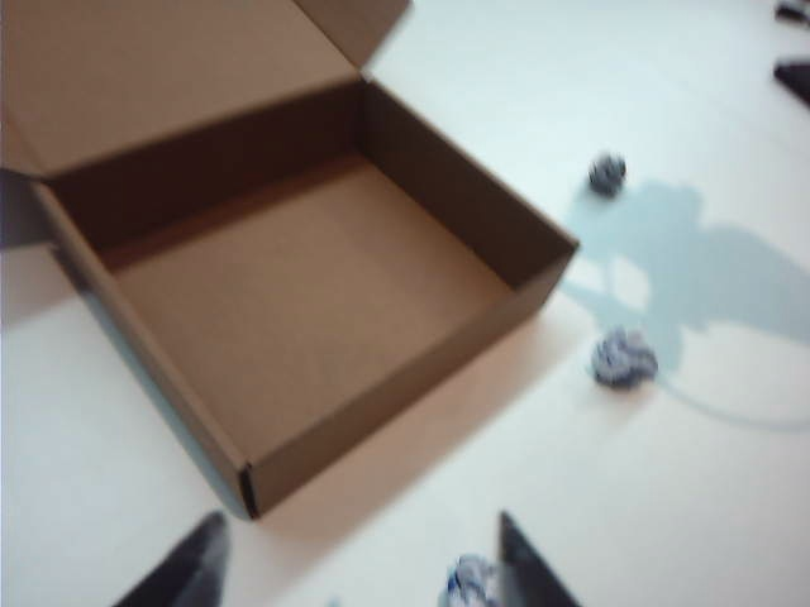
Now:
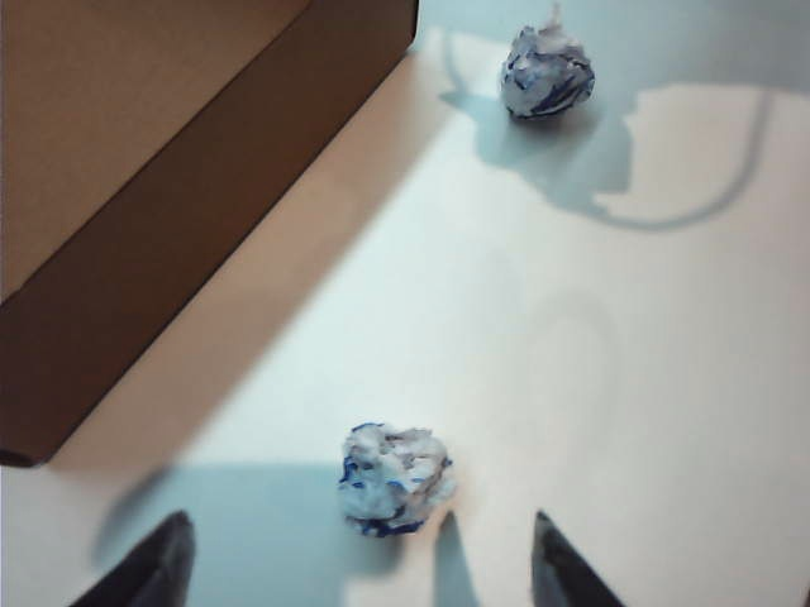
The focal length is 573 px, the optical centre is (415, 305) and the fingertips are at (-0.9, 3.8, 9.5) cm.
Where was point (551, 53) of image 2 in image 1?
[633, 350]
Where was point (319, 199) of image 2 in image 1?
[455, 399]
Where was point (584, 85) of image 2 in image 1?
[651, 374]
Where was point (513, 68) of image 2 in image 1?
[607, 349]
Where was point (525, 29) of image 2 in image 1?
[620, 328]
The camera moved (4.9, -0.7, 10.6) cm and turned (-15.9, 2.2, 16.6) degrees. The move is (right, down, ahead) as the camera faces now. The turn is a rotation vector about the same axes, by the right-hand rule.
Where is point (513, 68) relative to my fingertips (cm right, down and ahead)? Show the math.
Same point in image 1: (607, 349)
Lens distortion: small
With the camera's turn undone = (607, 349) rotated by (15.9, -2.2, -16.6) degrees = (570, 136)
Shift in y = 136 - 68 = 68 px
Pixels from centre = 136 - 305 = -169 px
Depth = (focal length * move down - pixels from centre * move ahead) / shift = (573 * (-0.7) - (-169) * 10.6) / 68 = (-401.1 - (-1791.4)) / 68 = 1390.3 / 68 = 20.4 cm
Right of the camera = (x - centre x) * depth / focal length = (513 - 415) * 20.4 / 573 = 3.5 cm
Down from the camera = (y - centre y) * depth / focal length = (68 - 305) * 20.4 / 573 = -8.4 cm
From the fingertips = (right, down, depth) - fingertips = (3.5, -8.4, 20.4) - (-0.9, 3.8, 9.5) = (4.4, -12.2, 10.9) cm
Between the fingers? no
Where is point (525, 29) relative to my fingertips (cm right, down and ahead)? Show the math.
Same point in image 1: (620, 328)
Lens distortion: small
With the camera's turn undone = (620, 328) rotated by (15.9, -2.2, -16.6) degrees = (578, 110)
Shift in y = 110 - 29 = 81 px
Pixels from centre = 110 - 305 = -195 px
Depth = (focal length * move down - pixels from centre * move ahead) / shift = (573 * (-0.7) - (-195) * 10.6) / 81 = (-401.1 - (-2067)) / 81 = 1665.9 / 81 = 20.6 cm
Right of the camera = (x - centre x) * depth / focal length = (525 - 415) * 20.6 / 573 = 4.0 cm
Down from the camera = (y - centre y) * depth / focal length = (29 - 305) * 20.6 / 573 = -9.9 cm
From the fingertips = (right, down, depth) - fingertips = (4.0, -9.9, 20.6) - (-0.9, 3.8, 9.5) = (4.9, -13.7, 11.1) cm
Between the fingers? no
